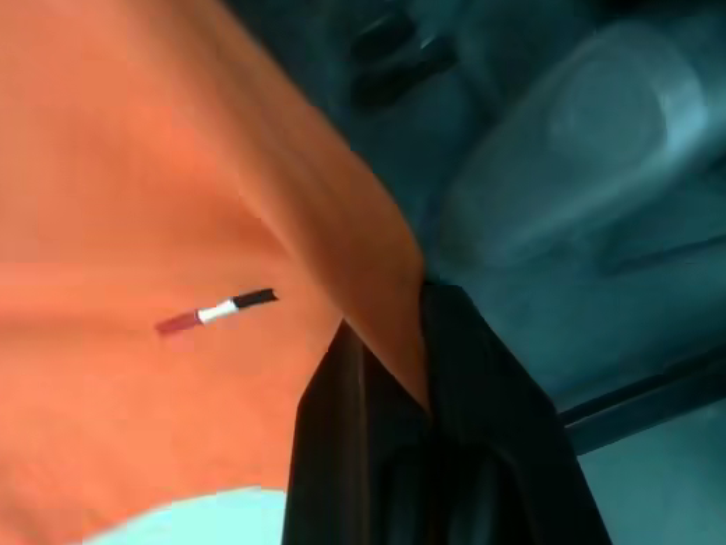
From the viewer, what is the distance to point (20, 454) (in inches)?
6.30

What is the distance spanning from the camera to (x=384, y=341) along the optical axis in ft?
0.234

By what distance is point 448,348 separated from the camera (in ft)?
0.230

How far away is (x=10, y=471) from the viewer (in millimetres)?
164

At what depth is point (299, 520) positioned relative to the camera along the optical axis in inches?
2.35

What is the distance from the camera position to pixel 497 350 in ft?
0.238

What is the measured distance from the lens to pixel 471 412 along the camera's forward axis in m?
0.063

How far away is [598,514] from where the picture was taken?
0.062 meters
